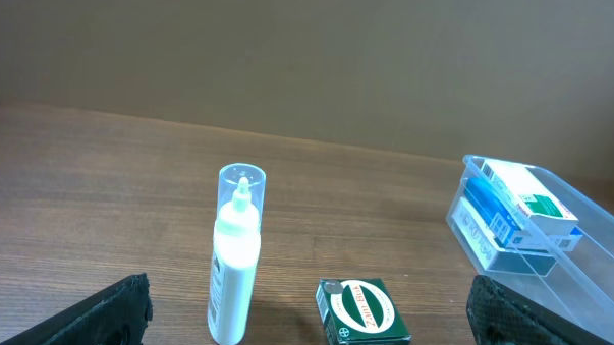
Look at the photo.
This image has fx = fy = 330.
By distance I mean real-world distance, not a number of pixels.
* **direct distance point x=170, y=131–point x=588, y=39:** 74.5 cm
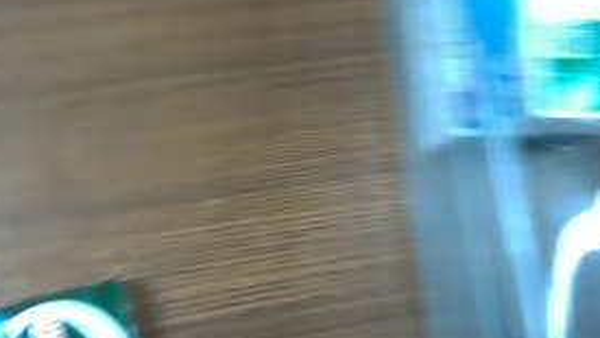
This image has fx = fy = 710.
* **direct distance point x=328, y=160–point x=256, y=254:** 5.6 cm
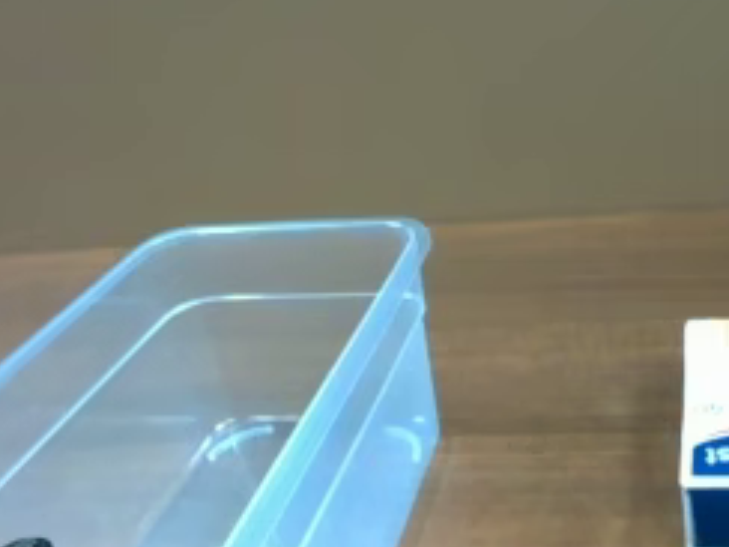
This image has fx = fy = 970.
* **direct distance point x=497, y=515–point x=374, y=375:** 8.4 cm
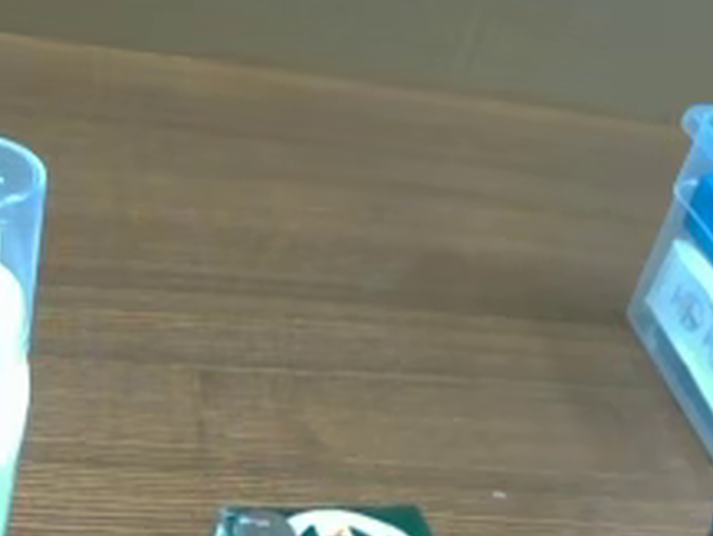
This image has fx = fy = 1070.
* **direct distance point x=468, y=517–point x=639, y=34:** 40.6 cm
